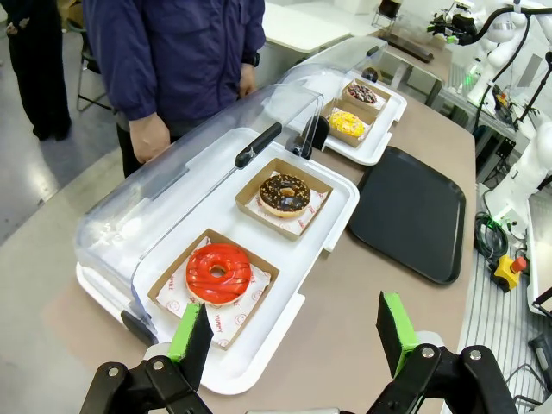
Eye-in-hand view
Q: Locate a red donut and estimate the distance from the camera (m).
A: (218, 272), 0.43 m
Q: Find the distance between the surface at (15, 285) and the camera. No need to be exact. Reply in plain English.
A: The depth is 1.09 m.
Q: Which would the camera see as farther away: the surface at (420, 193) or the surface at (268, 328)? Reply in plain English.
A: The surface at (420, 193) is the farther one.
